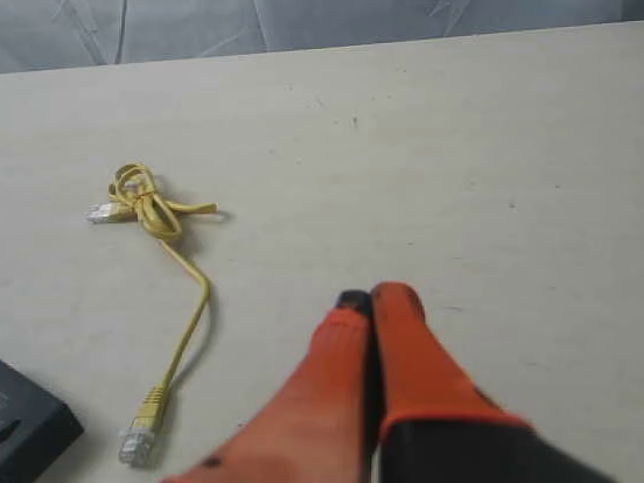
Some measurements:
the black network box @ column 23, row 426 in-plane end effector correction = 16.3 cm left, 13.2 cm down
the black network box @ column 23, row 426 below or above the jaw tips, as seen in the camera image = below
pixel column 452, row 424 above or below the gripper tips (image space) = below
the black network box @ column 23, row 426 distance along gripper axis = 11.8 cm
